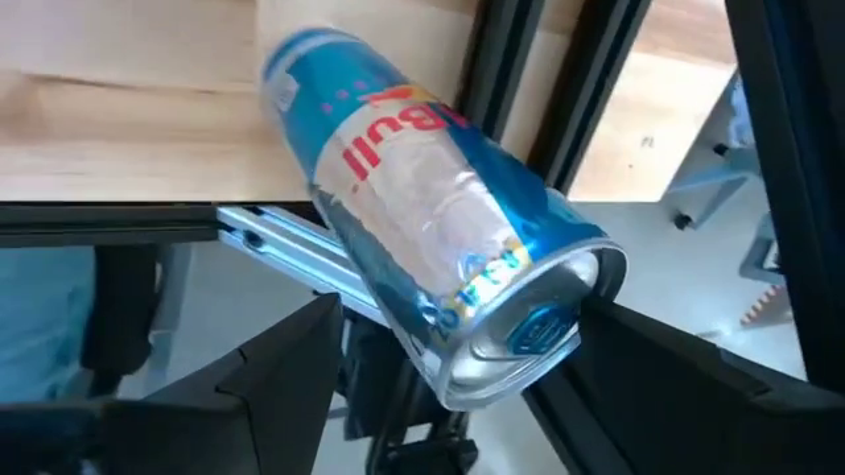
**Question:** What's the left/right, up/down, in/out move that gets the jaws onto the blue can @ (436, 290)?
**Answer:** 0.9 cm to the left / 1.6 cm up / 2.0 cm back.

